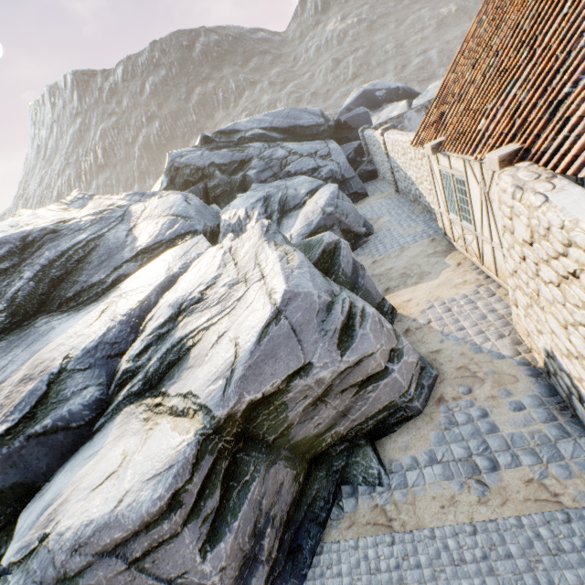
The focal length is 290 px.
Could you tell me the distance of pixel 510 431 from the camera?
167 inches

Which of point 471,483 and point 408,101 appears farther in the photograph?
point 408,101

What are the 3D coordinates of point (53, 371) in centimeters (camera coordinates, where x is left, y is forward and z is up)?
(491, 600, -162)

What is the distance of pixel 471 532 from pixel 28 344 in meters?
10.4

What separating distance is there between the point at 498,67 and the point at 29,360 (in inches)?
469

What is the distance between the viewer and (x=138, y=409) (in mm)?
5082

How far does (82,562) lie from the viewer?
10.8 ft

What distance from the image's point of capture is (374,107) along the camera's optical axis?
26578mm

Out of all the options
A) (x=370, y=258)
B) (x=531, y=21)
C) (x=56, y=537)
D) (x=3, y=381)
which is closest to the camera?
(x=56, y=537)

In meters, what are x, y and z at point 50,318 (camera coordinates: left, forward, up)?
(7.40, 8.95, -0.80)

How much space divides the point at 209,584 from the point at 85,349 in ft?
17.4

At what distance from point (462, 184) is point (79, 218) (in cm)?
1453

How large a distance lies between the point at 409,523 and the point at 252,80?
93953mm

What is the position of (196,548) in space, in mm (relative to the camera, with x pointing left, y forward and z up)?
(1041, 3158, -2768)

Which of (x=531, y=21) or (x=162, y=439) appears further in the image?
(x=531, y=21)

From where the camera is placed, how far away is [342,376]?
4.11m

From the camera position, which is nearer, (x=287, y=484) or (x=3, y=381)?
(x=287, y=484)

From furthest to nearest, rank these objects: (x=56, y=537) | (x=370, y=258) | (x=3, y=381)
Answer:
(x=370, y=258)
(x=3, y=381)
(x=56, y=537)

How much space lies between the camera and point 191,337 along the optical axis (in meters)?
5.19

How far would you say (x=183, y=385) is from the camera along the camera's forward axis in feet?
15.0

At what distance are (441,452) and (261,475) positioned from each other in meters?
2.72

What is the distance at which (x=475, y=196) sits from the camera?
6383 mm

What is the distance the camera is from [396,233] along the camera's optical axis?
11430 mm
